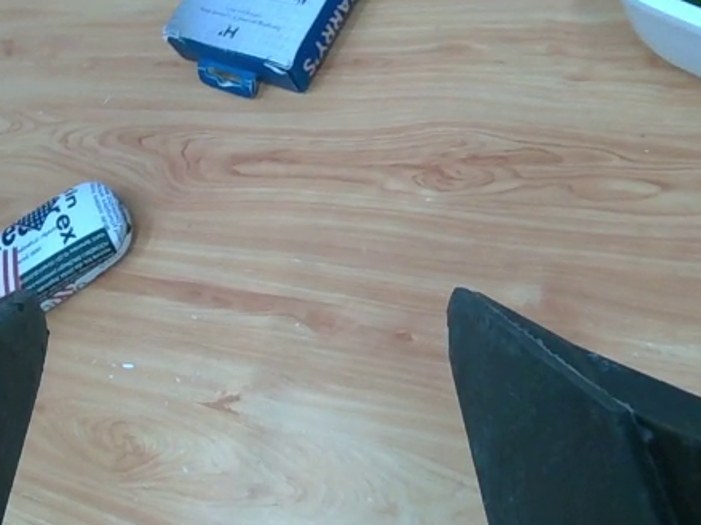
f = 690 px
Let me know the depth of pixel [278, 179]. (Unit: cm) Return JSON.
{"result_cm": 44.8}
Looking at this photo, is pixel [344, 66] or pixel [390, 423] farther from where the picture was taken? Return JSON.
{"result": "pixel [344, 66]"}
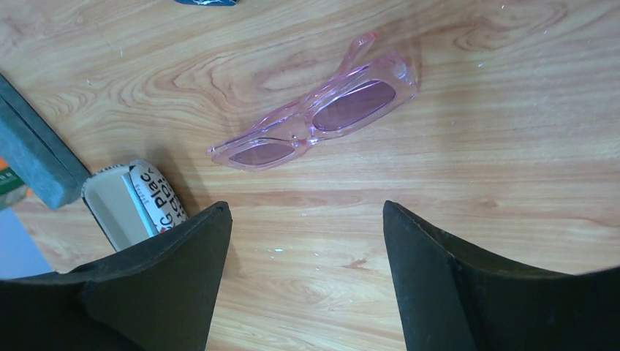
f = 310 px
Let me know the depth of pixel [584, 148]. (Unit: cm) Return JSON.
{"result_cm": 16.0}
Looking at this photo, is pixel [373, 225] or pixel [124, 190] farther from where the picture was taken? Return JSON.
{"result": "pixel [124, 190]"}
